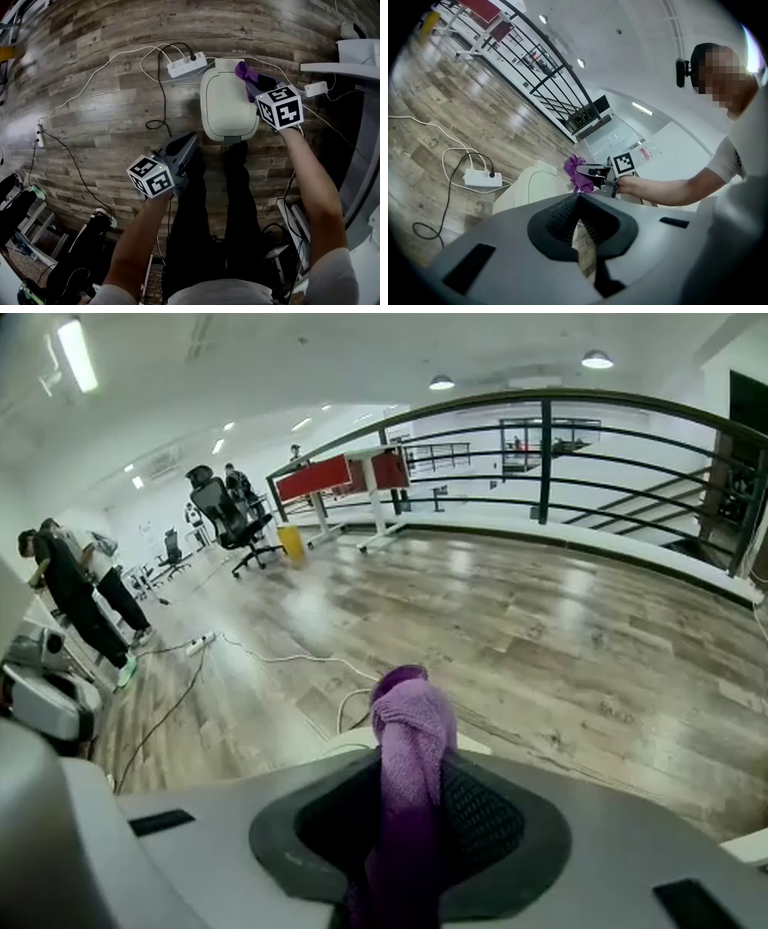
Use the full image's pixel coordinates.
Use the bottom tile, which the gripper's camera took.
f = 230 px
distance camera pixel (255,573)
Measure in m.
2.289
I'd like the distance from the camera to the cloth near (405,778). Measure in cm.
7.8
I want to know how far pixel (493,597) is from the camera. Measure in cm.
100.1
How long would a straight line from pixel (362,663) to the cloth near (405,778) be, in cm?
81.0
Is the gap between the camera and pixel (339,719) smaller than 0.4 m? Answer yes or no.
No
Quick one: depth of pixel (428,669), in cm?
77.0
